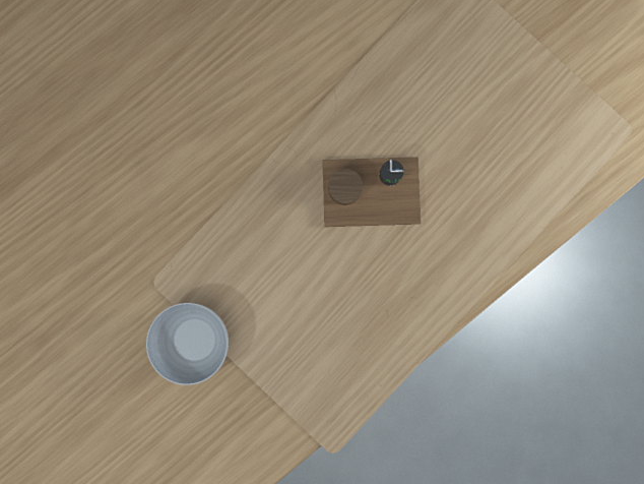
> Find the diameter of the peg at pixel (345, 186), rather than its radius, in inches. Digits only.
1.4
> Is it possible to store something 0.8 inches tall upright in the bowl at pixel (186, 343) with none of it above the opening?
Yes.
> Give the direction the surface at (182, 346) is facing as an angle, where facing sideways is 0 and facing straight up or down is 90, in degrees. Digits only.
89
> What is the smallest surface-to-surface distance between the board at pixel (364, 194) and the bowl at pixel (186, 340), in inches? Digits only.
5.8
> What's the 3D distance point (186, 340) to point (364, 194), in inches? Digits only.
9.8
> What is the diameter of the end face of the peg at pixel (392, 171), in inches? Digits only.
1.0
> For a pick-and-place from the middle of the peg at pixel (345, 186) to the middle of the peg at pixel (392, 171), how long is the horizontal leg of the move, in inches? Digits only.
2.0
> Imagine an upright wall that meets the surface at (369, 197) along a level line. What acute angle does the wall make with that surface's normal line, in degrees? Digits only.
0
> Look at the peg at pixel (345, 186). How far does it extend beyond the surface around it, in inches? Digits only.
0.9
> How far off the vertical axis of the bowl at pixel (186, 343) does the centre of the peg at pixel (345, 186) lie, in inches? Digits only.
9.1
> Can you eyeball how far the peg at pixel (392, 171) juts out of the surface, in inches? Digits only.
1.0
